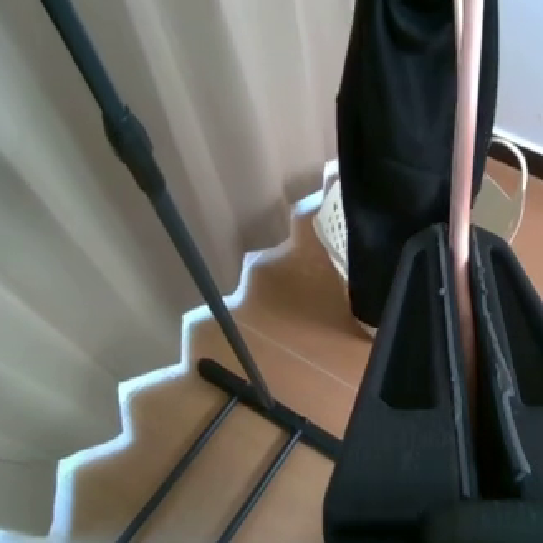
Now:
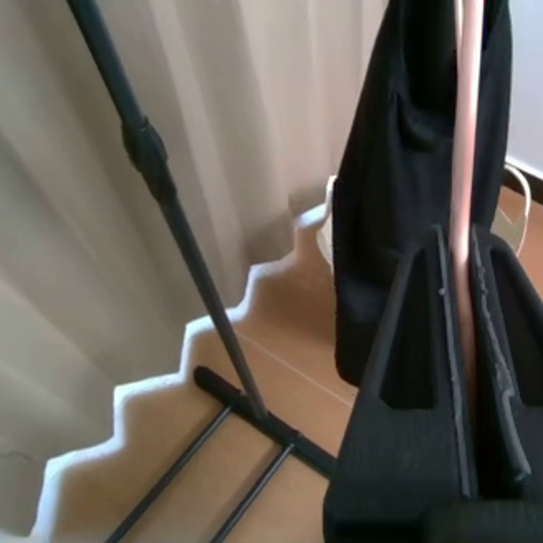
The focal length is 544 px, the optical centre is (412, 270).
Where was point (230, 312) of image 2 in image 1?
[228, 300]
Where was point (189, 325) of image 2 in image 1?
[186, 315]
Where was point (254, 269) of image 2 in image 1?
[249, 256]
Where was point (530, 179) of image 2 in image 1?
[526, 153]
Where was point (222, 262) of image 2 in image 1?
[216, 250]
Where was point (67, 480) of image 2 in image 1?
[79, 479]
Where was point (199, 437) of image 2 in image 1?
[207, 429]
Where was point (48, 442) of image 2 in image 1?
[57, 442]
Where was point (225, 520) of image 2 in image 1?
[238, 510]
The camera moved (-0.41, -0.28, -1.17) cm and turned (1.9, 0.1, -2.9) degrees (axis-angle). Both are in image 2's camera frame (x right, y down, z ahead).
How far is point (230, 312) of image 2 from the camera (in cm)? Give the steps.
Same point in image 1: (228, 300)
Lens distortion: small
Corrected for the turn = (228, 300) rotated by (-1.9, -0.1, 2.9) degrees = (225, 309)
Disparity in x = 225 − 230 = -5 px, too small to triangulate
Depth ≈ 138.7 cm
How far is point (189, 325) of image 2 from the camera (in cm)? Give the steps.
Same point in image 1: (186, 315)
Lens distortion: small
Corrected for the turn = (186, 315) rotated by (-1.9, -0.1, 2.9) degrees = (182, 322)
Disparity in x = 182 − 189 = -7 px, too small to triangulate
Depth ≈ 130.1 cm
